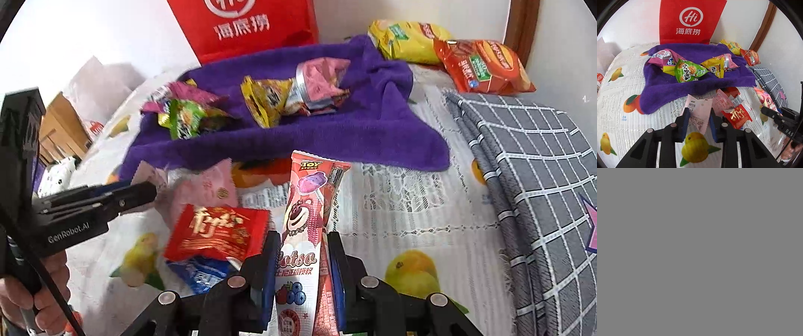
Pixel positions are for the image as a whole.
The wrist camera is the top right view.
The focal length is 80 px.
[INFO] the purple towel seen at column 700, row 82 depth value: 168 millimeters.
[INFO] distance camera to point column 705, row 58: 285 millimeters.
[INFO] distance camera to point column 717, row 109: 158 millimeters.
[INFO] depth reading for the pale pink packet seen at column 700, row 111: 111 millimeters.
